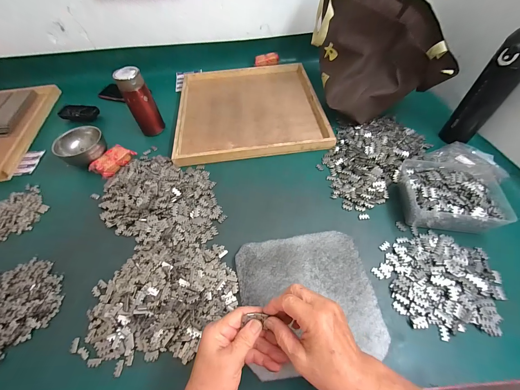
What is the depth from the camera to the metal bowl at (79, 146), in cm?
58.2
